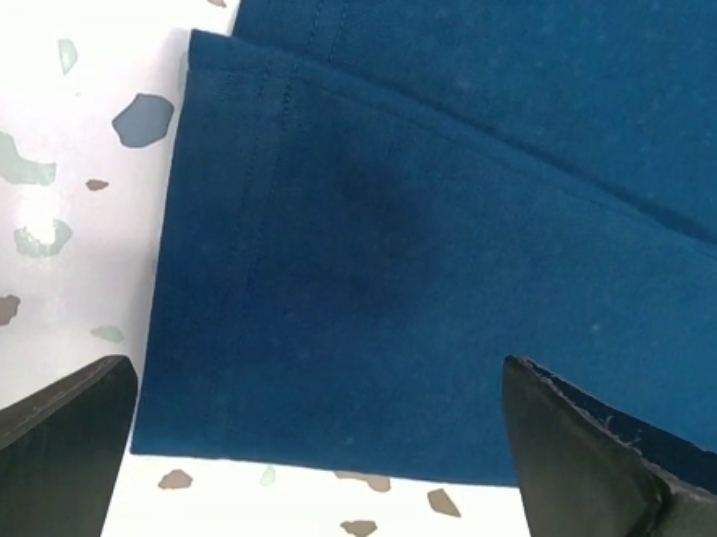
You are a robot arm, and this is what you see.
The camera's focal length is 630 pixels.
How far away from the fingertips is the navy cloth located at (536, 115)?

Approximately 98 millimeters

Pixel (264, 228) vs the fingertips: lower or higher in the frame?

Higher

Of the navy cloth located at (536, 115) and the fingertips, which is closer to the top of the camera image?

The navy cloth located at (536, 115)

